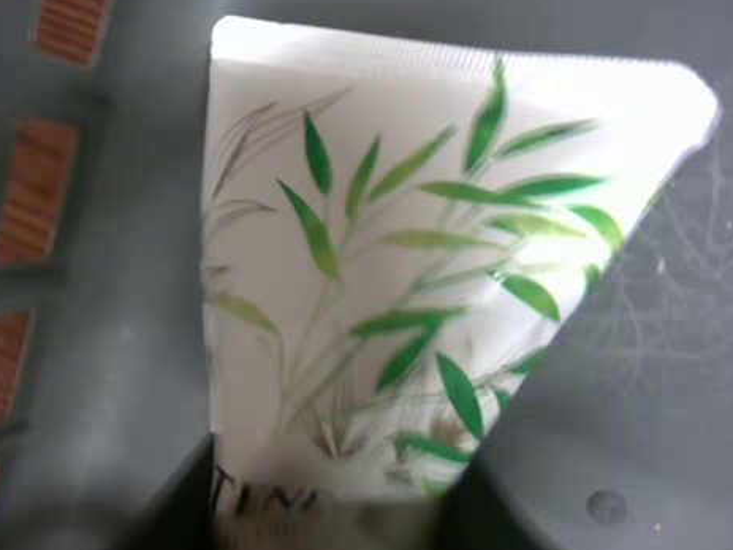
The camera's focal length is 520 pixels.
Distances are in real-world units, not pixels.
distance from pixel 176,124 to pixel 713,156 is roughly 10 centimetres
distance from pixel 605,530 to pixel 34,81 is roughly 13 centimetres
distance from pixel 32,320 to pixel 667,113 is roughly 12 centimetres
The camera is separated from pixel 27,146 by 9 centimetres.
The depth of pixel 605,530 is 10 centimetres.
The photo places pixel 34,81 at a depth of 8 centimetres.
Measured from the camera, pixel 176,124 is 10 centimetres away.
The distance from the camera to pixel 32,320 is 10 centimetres.
